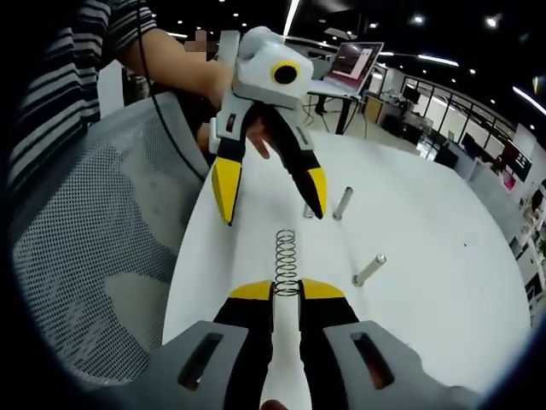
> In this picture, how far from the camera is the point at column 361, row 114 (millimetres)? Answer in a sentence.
From the lens, the point at column 361, row 114 is about 4541mm away.
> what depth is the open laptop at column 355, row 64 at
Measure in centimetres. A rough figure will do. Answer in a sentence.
From the lens, the open laptop at column 355, row 64 is about 51cm away.
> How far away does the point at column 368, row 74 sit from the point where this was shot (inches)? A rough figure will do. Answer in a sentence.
From the lens, the point at column 368, row 74 is about 18in away.
